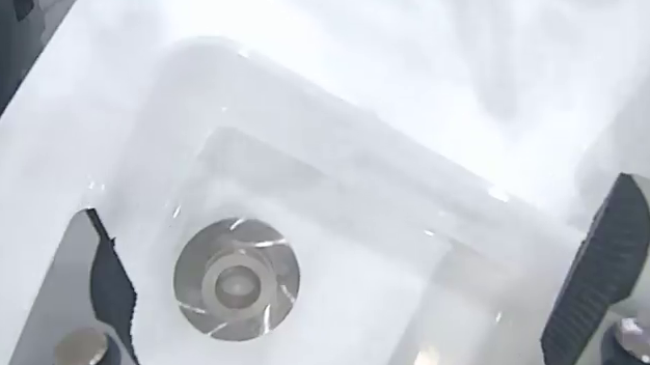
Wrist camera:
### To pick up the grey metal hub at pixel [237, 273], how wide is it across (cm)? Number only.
5.3

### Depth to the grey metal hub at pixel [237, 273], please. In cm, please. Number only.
21.6

